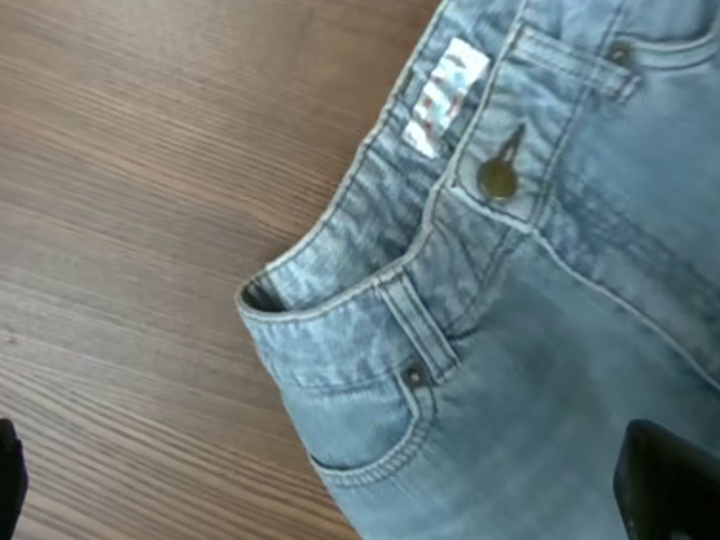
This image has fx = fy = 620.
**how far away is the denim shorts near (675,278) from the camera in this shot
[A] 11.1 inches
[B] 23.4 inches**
[A] 11.1 inches

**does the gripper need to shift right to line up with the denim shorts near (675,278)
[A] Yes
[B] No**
[A] Yes

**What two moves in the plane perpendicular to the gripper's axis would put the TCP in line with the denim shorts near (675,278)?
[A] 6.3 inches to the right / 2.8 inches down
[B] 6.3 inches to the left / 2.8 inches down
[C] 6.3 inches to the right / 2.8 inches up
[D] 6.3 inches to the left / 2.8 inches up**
[A] 6.3 inches to the right / 2.8 inches down

